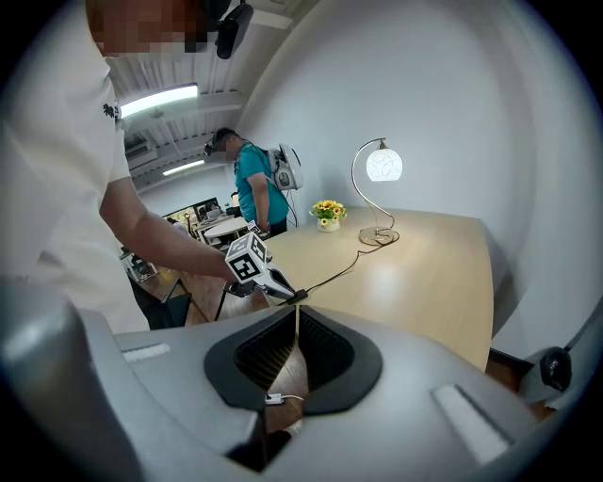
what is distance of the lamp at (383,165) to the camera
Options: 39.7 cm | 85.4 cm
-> 39.7 cm
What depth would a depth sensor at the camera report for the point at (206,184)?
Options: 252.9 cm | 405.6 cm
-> 405.6 cm
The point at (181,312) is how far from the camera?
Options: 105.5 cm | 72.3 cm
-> 72.3 cm
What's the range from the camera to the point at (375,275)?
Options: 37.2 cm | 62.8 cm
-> 37.2 cm
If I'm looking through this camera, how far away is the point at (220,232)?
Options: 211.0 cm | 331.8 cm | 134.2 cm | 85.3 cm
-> 134.2 cm
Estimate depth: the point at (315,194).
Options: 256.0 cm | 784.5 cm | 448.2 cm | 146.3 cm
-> 146.3 cm
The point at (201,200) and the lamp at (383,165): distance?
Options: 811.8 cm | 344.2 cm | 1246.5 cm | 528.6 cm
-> 528.6 cm
